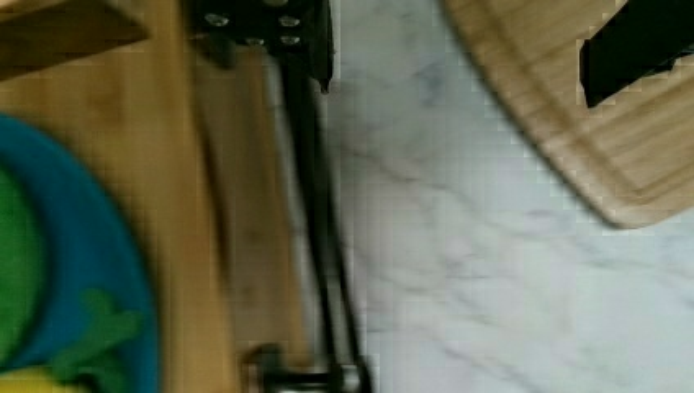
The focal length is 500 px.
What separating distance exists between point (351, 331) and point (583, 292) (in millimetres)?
167

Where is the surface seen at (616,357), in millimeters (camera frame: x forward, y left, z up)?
(332, -171, -109)

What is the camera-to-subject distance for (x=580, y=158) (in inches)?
13.05

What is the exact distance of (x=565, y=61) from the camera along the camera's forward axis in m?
0.339

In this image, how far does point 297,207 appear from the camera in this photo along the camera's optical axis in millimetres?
381

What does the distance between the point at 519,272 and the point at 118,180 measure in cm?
25.7

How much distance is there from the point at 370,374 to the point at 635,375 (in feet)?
0.601

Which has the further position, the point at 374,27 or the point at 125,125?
the point at 374,27

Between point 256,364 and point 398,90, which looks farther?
point 398,90

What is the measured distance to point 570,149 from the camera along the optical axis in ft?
1.092

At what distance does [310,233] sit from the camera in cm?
28.3

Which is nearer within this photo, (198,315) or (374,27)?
(198,315)

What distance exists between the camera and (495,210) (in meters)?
0.354

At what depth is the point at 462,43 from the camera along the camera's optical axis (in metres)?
0.365

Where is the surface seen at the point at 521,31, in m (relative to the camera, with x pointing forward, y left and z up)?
(0.346, -0.114, 0.109)

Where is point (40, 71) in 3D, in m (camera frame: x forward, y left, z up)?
(0.274, 0.170, 0.065)

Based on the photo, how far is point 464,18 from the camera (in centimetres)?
35.3

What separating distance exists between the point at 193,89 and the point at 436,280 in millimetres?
205

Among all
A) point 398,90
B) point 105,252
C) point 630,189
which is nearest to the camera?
point 105,252

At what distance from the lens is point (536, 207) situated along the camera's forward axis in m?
0.349

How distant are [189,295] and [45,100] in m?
0.133

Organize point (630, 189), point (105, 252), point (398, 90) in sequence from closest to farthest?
point (105, 252) → point (630, 189) → point (398, 90)

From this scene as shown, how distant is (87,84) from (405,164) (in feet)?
0.681
